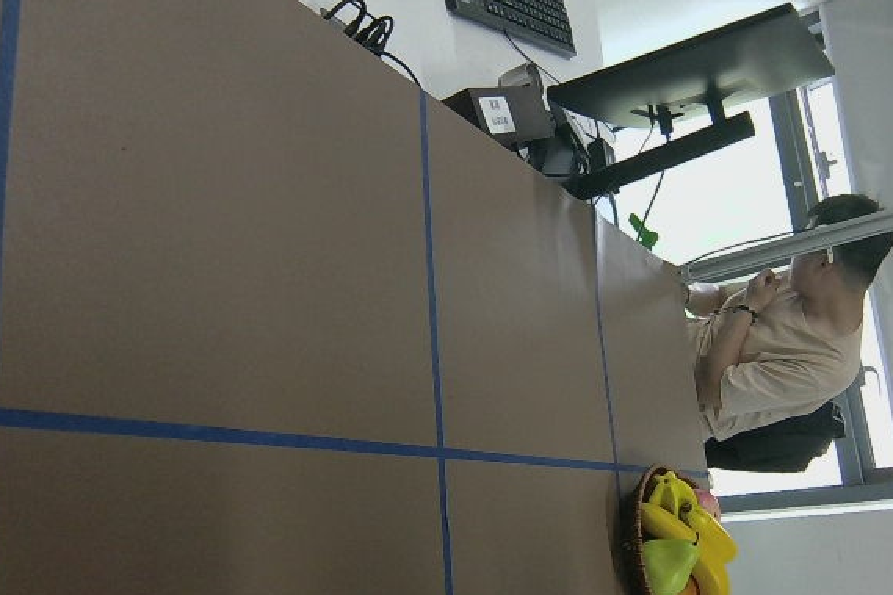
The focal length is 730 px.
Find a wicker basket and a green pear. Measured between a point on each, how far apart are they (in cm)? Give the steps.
Wicker basket: at (630, 508), depth ≈ 101.2 cm
Green pear: at (668, 558), depth ≈ 94.7 cm
Offset in the image plane ≈ 6.3 cm
Depth offset = 101.2 − 94.7 = 6.5 cm
Total distance = √(offset in the image plane² + depth offset²) = √(6.3² + 6.5²) = 9.1 cm
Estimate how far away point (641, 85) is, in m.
1.02
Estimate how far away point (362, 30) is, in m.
0.81
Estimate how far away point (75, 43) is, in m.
0.47
